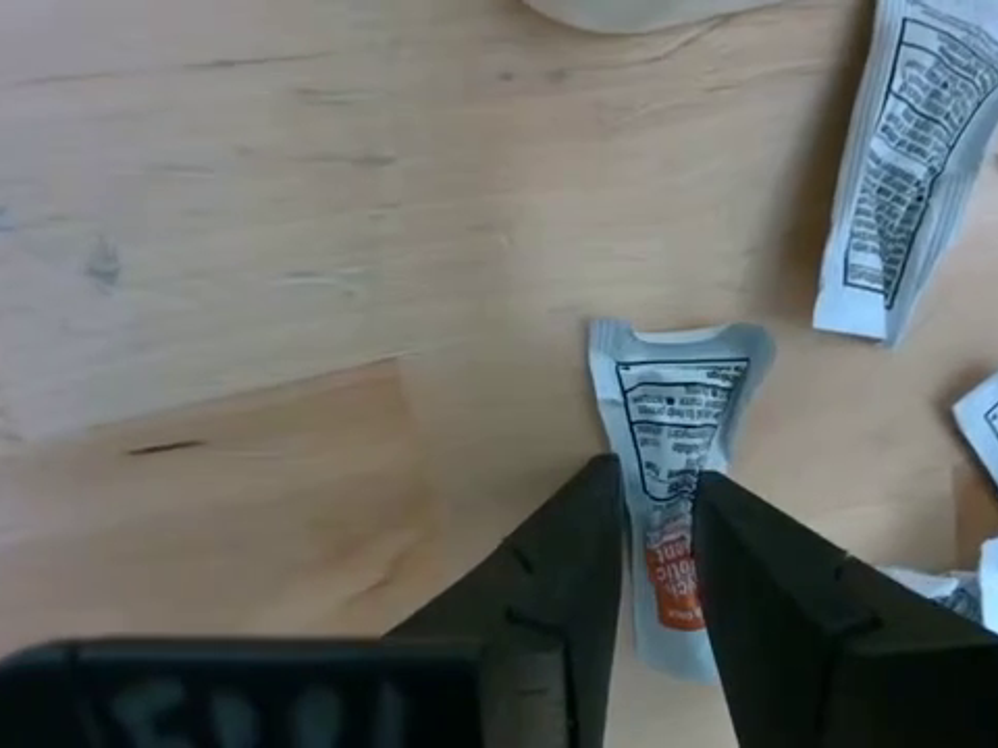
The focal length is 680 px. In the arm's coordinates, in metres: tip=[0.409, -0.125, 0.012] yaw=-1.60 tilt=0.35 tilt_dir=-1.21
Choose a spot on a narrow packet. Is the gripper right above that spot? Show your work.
Narrow packet: at (674, 406)
Going straight down, the gripper lands at: (648, 498)
Offset right in the picture ~ 0.004 m
Offset up in the picture ~ 0.015 m
Picture right, in the arm's axes = (cos(yaw), sin(yaw)) = (cos(-1.60), sin(-1.60)) = (-0.029, -1.000)
Picture up, in the arm's axes = (-sin(yaw), cos(yaw)) = (1.000, -0.029)
Move = offset right * picture right + offset up * picture up = 0.004 * (-0.029, -1.000) + 0.015 * (1.000, -0.029) = (0.015, -0.004) m
Target = tip + move = (0.409, -0.125) + (0.015, -0.004) = (0.424, -0.129) m
Length of the move = sqrt(0.015**2 + (-0.004)**2) = 0.016 m
Lined up (within 0.02 m)? 0.016 < 0.02, so yes
